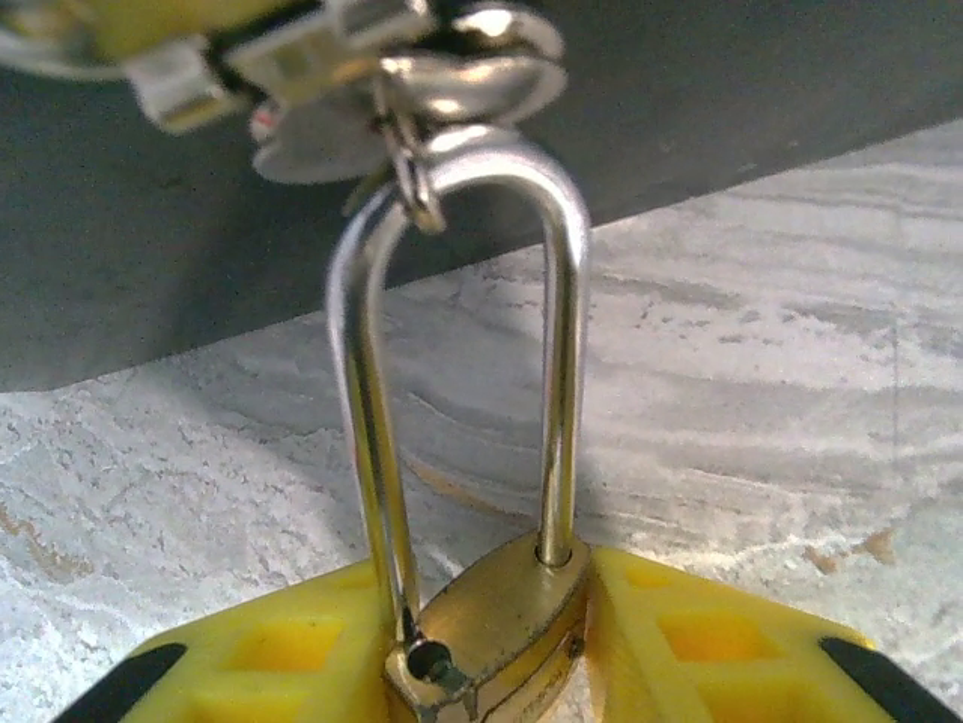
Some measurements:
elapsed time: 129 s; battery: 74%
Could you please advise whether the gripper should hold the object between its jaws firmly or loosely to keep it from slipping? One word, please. Firmly
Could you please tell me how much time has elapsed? 129 s
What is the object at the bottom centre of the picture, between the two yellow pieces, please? A brass padlock body
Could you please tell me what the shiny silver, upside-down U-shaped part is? A padlock shackle
